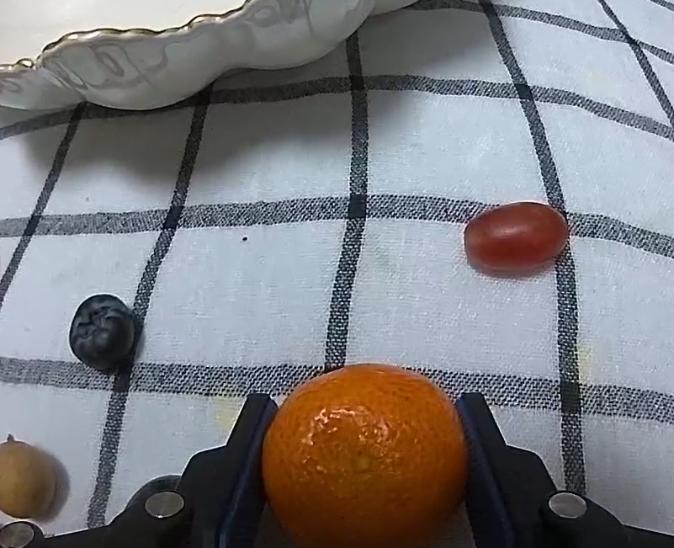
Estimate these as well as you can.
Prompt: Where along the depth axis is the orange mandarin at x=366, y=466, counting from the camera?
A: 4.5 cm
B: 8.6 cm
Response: B

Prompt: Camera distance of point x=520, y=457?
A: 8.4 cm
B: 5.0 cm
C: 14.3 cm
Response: A

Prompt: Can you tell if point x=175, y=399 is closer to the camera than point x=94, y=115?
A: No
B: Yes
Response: B

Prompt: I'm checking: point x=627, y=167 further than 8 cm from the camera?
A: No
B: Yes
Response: B

